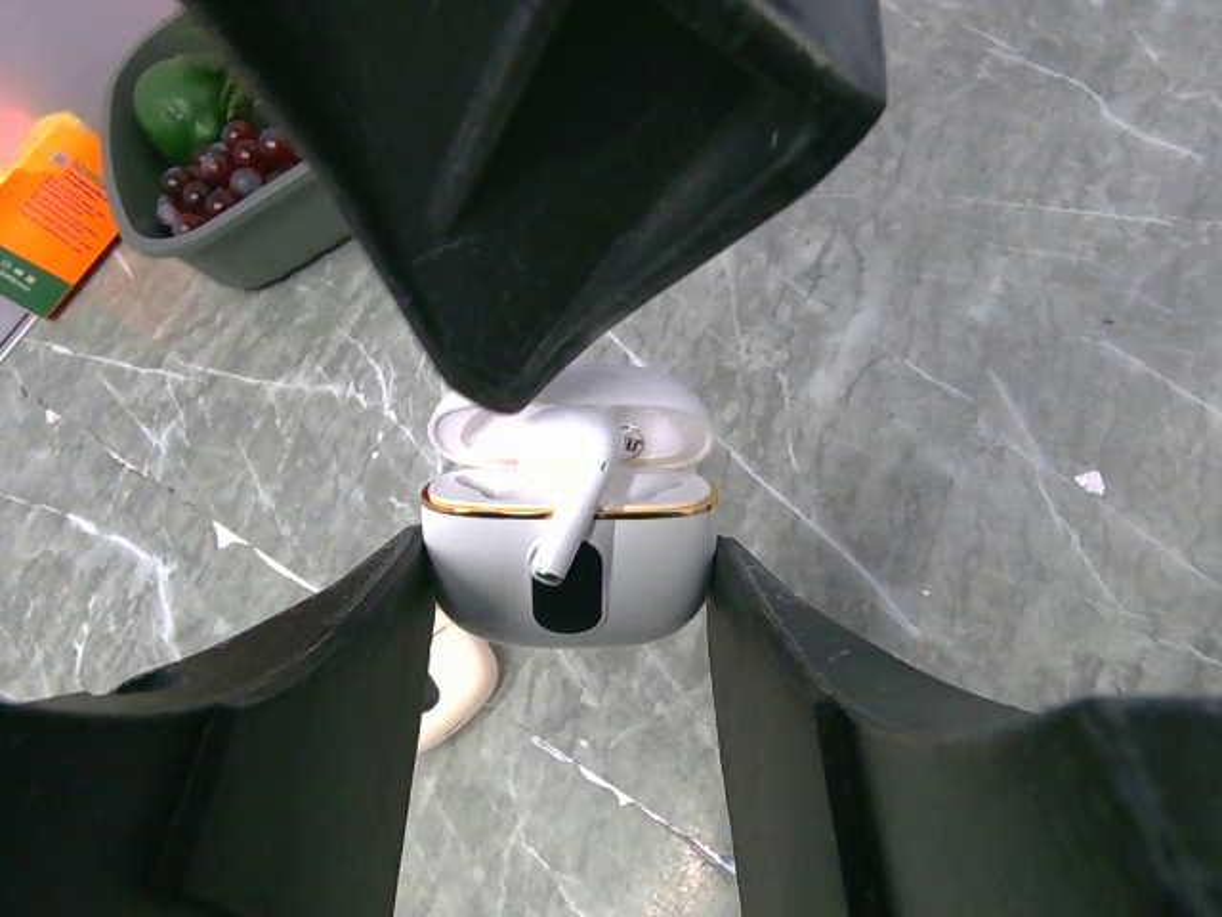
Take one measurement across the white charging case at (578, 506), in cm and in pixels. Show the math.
Actual size ≈ 5.1 cm
Edges: (422, 506), (715, 506)
Size in the image = 715 - 422 = 293 px
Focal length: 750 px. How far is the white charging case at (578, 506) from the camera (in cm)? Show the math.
Distance = focal length * actual size / size in the image = 750 * 5.1 / 293 = 13.1 cm
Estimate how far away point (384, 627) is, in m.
0.106
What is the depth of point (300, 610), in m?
0.102
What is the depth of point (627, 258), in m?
0.085
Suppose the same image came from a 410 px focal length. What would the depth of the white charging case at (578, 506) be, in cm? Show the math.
Distance = focal length * actual size / size in the image = 410 * 5.1 / 293 = 7.1 cm
